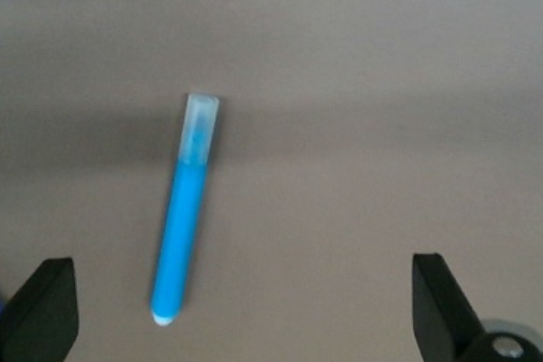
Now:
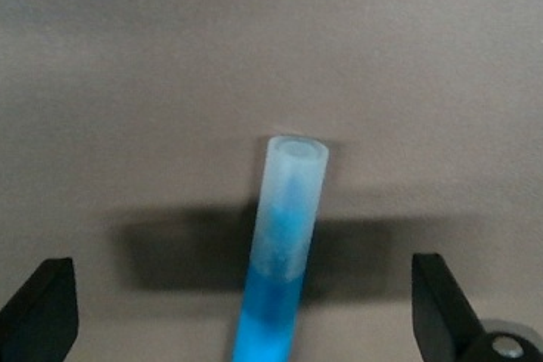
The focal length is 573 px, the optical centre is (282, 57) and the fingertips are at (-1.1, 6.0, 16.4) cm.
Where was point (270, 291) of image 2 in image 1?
[190, 172]
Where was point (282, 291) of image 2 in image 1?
[196, 170]
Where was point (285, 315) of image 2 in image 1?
[197, 183]
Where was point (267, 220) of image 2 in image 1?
[187, 137]
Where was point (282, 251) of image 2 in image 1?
[195, 152]
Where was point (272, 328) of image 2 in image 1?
[190, 189]
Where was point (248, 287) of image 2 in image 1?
[178, 170]
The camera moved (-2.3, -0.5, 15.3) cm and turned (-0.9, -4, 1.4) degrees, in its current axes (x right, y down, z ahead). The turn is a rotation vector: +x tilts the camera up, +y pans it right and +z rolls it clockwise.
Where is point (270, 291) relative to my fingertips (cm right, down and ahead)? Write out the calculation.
Same point in image 1: (190, 172)
Lens distortion: small
Corrected for the turn = (190, 172) rotated by (0.9, 4, -1.4) degrees = (234, 163)
Disparity in y = 163 − 291 = -128 px
Pixels from centre = 163 − 57 = 106 px
Depth = (focal length × move down − pixels from centre × move ahead) / disparity = (573 × (-0.5) − 106 × 15.3) / (-128) = (-286.5 − 1621.8) / (-128) = -1908.3 / (-128) = 14.9 cm
Right of the camera = (x − centre x) × depth / focal length = (270 − 282) × 14.9 / 573 = -0.3 cm
Down from the camera = (y − centre y) × depth / focal length = (291 − 57) × 14.9 / 573 = 6.1 cm
From the fingertips = (right, down, depth) − fingertips = (-0.3, 6.1, 14.9) − (-1.1, 6.0, 16.4) = (0.8, 0.1, -1.5) cm
Would the fingertips close on that exact spot? yes
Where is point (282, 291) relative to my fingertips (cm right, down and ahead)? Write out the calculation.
Same point in image 1: (196, 170)
Lens distortion: small
Corrected for the turn = (196, 170) rotated by (0.9, 4, -1.4) degrees = (239, 161)
Disparity in y = 161 − 291 = -130 px
Pixels from centre = 161 − 57 = 104 px
Depth = (focal length × move down − pixels from centre × move ahead) / disparity = (573 × (-0.5) − 104 × 15.3) / (-130) = (-286.5 − 1591.2) / (-130) = -1877.7 / (-130) = 14.4 cm
Right of the camera = (x − centre x) × depth / focal length = (282 − 282) × 14.4 / 573 = 0.0 cm
Down from the camera = (y − centre y) × depth / focal length = (291 − 57) × 14.4 / 573 = 5.9 cm
From the fingertips = (right, down, depth) − fingertips = (0.0, 5.9, 14.4) − (-1.1, 6.0, 16.4) = (1.1, -0.1, -2.0) cm
Would the fingertips close on that exact spot? yes
